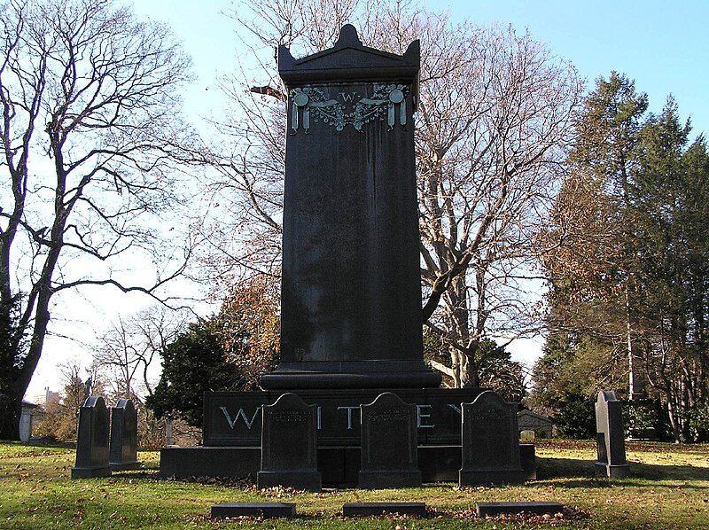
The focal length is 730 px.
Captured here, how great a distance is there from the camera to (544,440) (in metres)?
27.0

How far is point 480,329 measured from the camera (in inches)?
914

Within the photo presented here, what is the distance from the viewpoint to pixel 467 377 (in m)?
24.6

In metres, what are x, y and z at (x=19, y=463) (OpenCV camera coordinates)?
(-6.44, 3.81, 13.98)

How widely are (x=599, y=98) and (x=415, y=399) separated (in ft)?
119

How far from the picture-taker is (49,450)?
1786 cm

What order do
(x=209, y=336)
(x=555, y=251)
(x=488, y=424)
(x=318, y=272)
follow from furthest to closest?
1. (x=209, y=336)
2. (x=555, y=251)
3. (x=318, y=272)
4. (x=488, y=424)

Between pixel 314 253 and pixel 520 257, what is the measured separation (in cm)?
1193

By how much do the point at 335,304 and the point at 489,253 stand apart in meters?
11.2

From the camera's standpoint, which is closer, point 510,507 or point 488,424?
point 510,507

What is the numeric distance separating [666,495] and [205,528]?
599 centimetres

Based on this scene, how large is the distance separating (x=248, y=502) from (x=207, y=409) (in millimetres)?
3479

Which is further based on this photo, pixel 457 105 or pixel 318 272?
pixel 457 105

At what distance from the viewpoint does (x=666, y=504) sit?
8750 millimetres

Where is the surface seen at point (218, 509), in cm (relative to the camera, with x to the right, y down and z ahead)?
(-144, 258, 768)

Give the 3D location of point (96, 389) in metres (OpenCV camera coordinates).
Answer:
(-19.33, 9.32, 54.34)

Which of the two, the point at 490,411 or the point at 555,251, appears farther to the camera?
the point at 555,251

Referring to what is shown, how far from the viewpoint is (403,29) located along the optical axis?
2439cm

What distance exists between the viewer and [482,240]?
22.7m

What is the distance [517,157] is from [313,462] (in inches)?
616

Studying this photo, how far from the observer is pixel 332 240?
42.2 feet

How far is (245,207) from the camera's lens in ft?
80.1

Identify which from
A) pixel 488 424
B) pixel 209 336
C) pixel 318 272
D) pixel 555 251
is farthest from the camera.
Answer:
pixel 209 336
